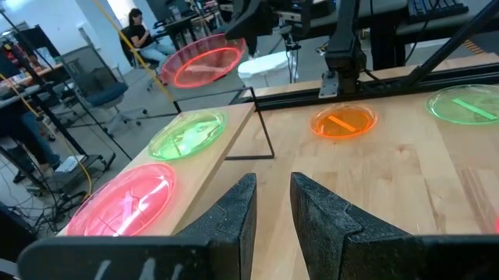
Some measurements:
The gripper, to aim squarely at the pink plate located at (x=127, y=204), must move in the image down.
To bring the tool in line with the green plate located at (x=195, y=129), nudge it left.
Measured along the approach axis, the fingertips are short of the pink plate located at (x=127, y=204) by 0.207m.
The sideways correction needed to align the end effector with the pink plate located at (x=127, y=204) is 0.186m to the left.
The depth of the green plate located at (x=195, y=129) is 0.490m.
